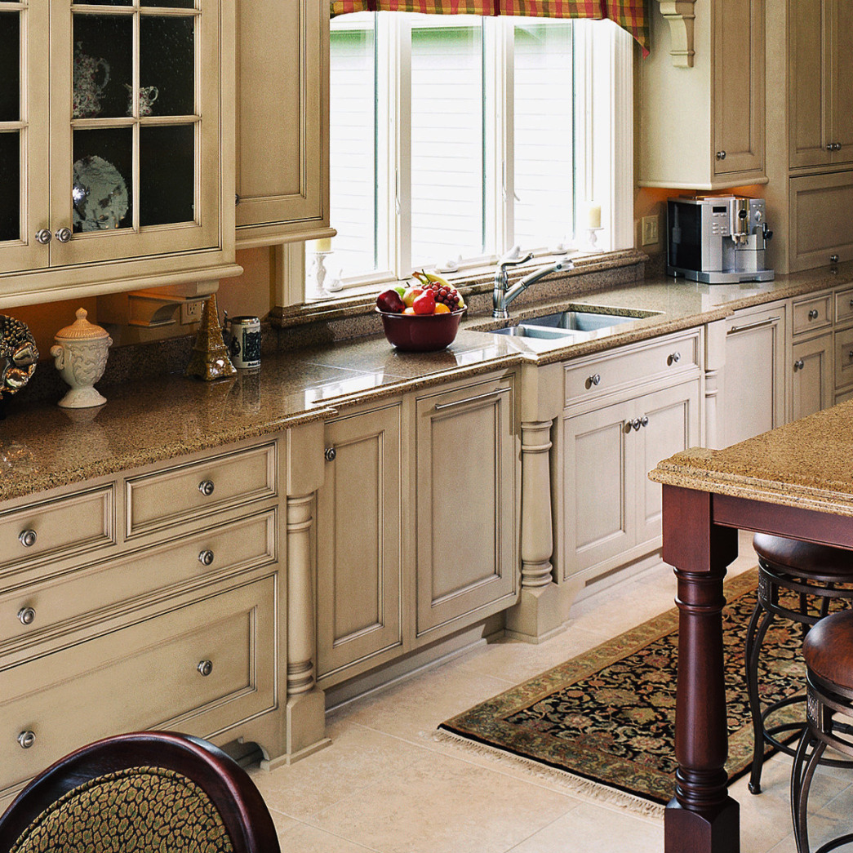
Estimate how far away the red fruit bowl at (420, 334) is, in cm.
425.8
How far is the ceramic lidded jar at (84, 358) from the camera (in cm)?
351.2
